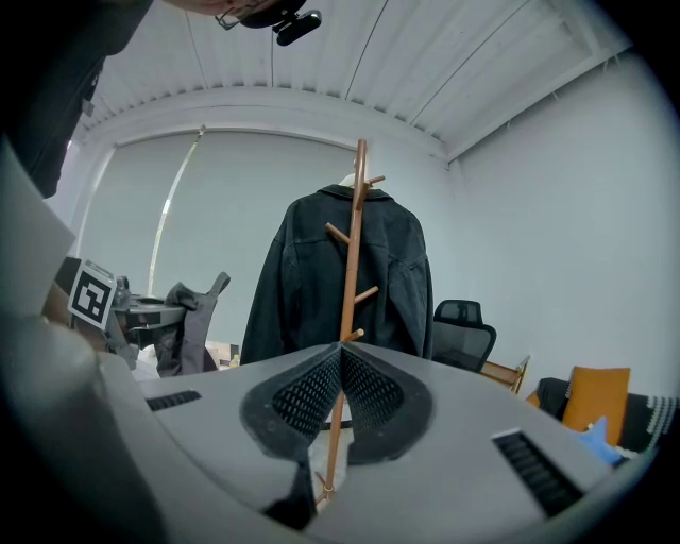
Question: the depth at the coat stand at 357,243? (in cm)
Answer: 47.0

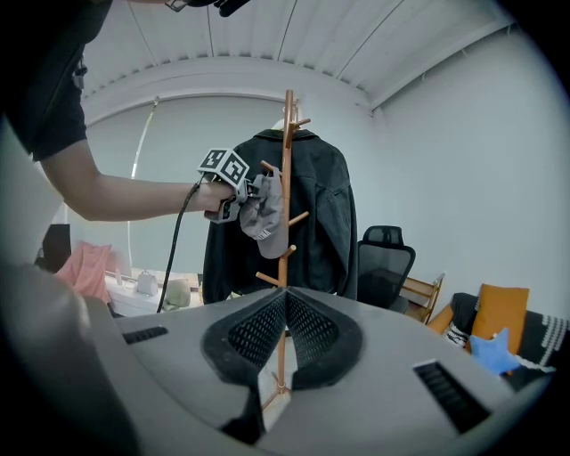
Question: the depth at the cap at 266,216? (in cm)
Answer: 38.8

